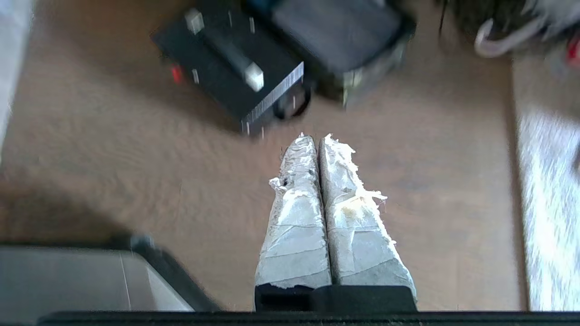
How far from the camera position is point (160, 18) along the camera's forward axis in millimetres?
742

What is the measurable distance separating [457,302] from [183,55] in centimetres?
76.1

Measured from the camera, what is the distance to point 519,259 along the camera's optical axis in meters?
0.642

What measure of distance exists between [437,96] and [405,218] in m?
0.300

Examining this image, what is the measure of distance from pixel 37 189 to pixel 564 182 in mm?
1215

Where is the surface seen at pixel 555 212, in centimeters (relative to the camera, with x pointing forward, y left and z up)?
(65.7, -60.4, -10.7)

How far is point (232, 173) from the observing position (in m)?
0.672

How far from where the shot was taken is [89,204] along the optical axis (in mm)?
668

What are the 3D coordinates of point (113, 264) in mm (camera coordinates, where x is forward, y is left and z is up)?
(405, 244, -137)

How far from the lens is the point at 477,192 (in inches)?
25.83

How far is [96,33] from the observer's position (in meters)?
0.739

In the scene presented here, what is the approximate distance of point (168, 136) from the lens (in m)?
0.690

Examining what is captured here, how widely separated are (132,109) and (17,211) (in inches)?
13.57

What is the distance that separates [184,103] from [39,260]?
419mm

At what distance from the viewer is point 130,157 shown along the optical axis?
2.243 ft

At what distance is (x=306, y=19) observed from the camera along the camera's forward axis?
0.727 meters

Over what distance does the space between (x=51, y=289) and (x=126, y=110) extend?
1.410 ft

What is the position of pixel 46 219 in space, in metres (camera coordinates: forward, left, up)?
(0.665, 0.554, -0.123)
